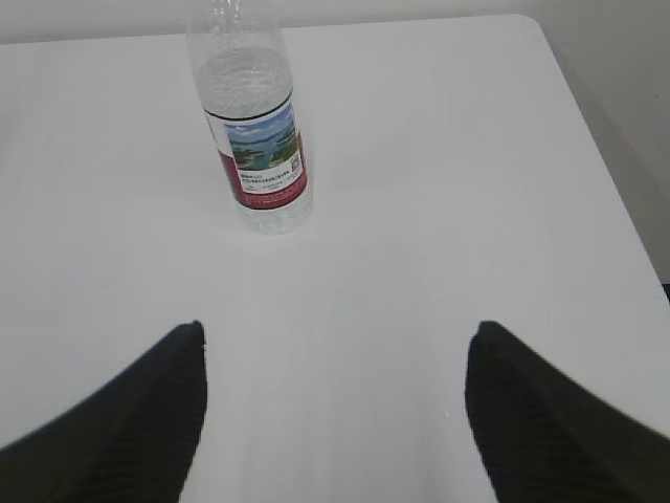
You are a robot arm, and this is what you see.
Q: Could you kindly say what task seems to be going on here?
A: The open gripper may be about to approach and pick up the bottle on the white surface.
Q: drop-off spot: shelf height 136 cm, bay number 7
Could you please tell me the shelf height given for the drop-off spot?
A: 136 cm
Q: distance between the bottle @ [253, 130] and the point at [45, 24]?
A: 18.3 inches
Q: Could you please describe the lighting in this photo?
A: Bright, soft and even
Q: Distance of the point at [45, 24] from camera < 10 inches? Write 1 for yes and 0 for no.
A: 0
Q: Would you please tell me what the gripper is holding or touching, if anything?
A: The gripper does not appear to be holding or touching anything.
Q: please estimate depth for the bottle @ [253, 130]
A: 13.2 inches
